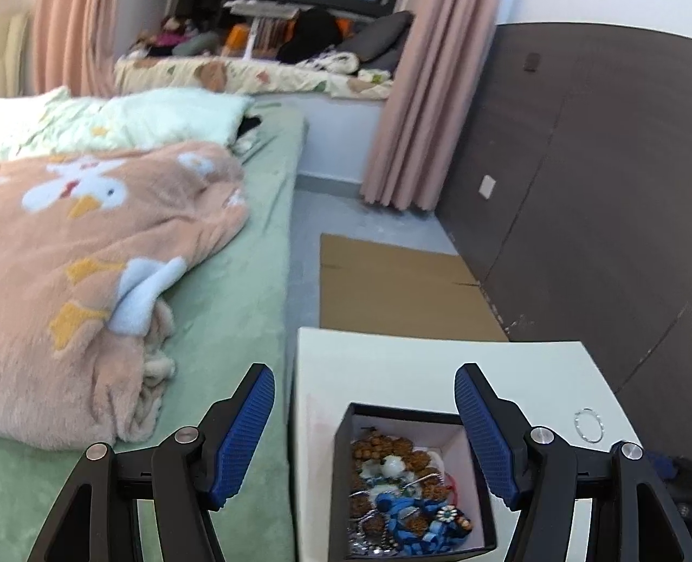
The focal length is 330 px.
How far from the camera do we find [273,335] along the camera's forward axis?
350 mm

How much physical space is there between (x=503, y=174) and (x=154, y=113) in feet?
4.135

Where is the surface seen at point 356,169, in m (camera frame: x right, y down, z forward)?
(0.055, -0.598, 1.720)

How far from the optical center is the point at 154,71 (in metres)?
1.235

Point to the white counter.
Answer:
(403, 365)

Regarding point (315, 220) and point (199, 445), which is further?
point (315, 220)

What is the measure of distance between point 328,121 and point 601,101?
1.241m

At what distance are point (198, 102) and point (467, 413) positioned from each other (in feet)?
2.934

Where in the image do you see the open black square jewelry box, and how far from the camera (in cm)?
(414, 484), 22.4 cm

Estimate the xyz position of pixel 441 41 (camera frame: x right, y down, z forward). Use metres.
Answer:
(0.422, -1.100, 1.195)

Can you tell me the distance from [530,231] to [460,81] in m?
0.842

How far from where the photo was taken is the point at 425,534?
0.179 meters

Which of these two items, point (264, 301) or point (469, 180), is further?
point (469, 180)

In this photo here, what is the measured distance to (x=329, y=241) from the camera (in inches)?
54.40

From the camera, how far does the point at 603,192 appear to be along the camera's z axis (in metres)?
0.716

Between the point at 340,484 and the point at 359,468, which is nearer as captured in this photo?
the point at 340,484

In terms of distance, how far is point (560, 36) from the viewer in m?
0.804

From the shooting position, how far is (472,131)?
146.8 cm

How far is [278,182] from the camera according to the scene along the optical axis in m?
0.684
